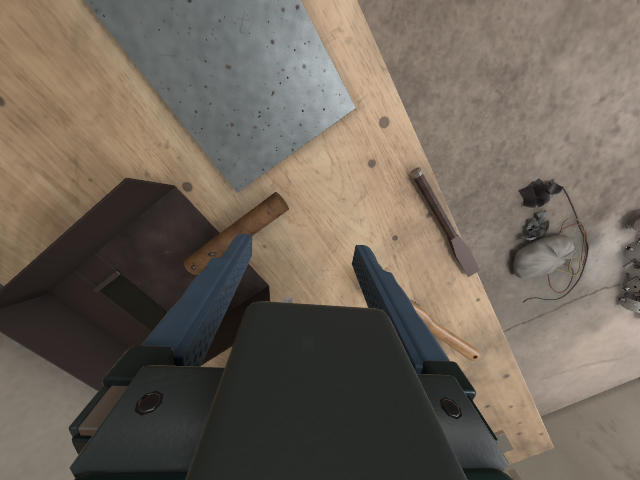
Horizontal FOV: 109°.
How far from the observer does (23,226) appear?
32.8 cm

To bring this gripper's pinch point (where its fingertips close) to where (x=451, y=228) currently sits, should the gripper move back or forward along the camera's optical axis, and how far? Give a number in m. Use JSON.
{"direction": "forward", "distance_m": 0.178}

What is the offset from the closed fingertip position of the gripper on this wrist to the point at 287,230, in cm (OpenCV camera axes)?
(-3.8, -2.2, 18.1)

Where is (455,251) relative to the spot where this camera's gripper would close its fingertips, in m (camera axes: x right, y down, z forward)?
(0.227, 0.011, 0.195)

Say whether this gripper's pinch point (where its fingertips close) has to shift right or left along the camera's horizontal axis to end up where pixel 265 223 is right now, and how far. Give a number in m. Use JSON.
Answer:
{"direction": "left", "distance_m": 0.063}

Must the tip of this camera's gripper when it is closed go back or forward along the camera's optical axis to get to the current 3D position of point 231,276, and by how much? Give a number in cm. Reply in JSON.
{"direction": "back", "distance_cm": 5.2}

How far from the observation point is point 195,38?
25.2 cm

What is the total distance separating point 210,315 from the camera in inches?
3.49

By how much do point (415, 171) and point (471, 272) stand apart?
204 mm

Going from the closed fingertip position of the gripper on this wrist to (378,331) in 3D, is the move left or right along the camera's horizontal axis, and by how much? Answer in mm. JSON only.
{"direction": "right", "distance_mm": 23}

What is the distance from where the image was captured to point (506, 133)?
1161mm

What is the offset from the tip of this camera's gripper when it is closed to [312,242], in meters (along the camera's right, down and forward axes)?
(0.000, -0.004, 0.190)

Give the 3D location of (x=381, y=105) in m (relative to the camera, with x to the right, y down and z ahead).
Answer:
(0.079, -0.172, 0.294)

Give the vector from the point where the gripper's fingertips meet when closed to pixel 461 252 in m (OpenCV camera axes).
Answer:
(0.237, 0.012, 0.197)

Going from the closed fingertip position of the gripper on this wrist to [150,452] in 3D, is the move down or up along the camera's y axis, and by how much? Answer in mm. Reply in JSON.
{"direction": "down", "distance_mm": 30}

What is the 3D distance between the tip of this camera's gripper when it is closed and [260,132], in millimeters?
198

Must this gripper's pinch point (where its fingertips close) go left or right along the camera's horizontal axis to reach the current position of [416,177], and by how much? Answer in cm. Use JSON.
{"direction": "right", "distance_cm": 14.5}

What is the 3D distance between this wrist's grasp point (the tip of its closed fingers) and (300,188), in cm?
17.9
